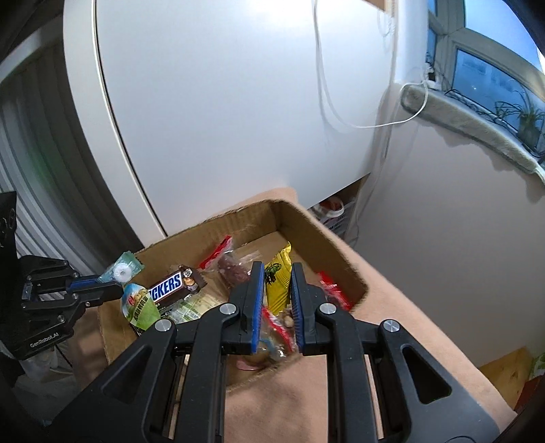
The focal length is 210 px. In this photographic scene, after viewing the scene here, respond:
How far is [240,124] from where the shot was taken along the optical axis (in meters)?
0.29

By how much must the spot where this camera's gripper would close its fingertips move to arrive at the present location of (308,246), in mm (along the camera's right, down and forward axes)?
(39, 2, 123)

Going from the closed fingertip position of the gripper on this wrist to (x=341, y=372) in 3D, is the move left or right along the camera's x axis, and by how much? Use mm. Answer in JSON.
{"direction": "right", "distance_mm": 18}

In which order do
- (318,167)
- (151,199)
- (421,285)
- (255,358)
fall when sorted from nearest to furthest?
(255,358), (151,199), (318,167), (421,285)

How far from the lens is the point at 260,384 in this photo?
16.2cm

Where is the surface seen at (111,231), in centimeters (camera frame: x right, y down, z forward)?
(-36.0, 3.5, 35.9)

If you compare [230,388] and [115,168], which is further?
[115,168]

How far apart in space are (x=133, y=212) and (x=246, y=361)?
0.24m

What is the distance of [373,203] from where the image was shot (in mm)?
702

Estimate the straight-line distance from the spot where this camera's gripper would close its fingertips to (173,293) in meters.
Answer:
0.11

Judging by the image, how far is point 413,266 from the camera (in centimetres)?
62.8

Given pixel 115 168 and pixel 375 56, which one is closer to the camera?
pixel 115 168

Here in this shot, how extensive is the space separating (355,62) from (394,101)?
202 mm

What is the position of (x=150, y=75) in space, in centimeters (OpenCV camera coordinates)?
(-14.2, -16.1, 16.9)

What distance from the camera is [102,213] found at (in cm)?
32.5

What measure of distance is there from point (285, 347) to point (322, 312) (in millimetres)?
133

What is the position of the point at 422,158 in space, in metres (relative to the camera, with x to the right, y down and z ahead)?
(0.416, -0.161, 0.469)

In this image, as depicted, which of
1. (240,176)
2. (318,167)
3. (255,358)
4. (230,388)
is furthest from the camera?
(318,167)

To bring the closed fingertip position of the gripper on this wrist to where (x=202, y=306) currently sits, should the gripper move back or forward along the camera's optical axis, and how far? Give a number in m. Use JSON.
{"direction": "forward", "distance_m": 0.052}

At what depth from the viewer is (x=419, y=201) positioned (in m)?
0.53

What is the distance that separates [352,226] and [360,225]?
0.132 feet

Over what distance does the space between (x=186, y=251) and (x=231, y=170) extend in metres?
0.15

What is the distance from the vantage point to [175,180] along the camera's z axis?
273 mm

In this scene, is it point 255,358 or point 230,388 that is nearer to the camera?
point 230,388

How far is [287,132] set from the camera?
0.35 m

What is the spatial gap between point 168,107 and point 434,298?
0.93 meters

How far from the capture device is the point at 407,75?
0.44 meters
